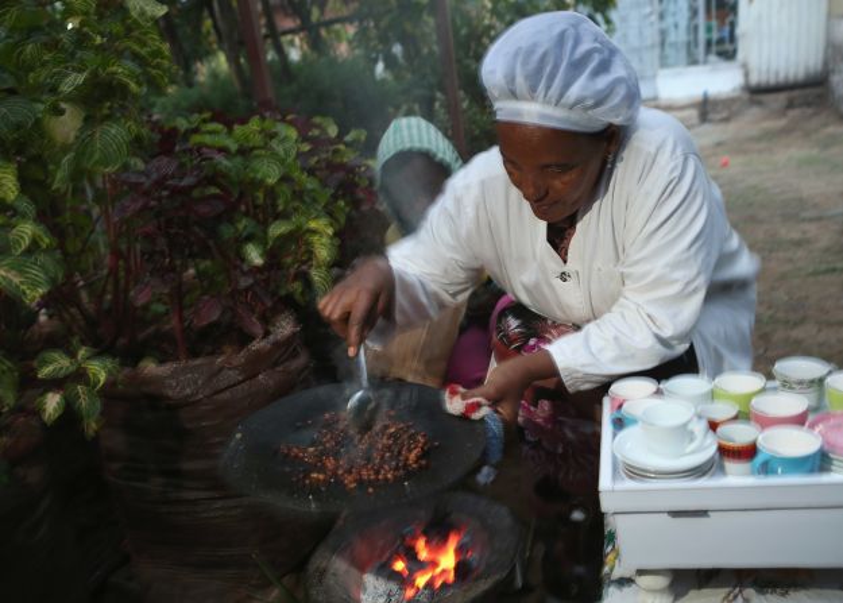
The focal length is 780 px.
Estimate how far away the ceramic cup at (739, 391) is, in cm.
177.7
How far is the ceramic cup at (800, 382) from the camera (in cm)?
175.7
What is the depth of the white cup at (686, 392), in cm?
178.4
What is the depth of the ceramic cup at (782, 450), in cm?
147.9
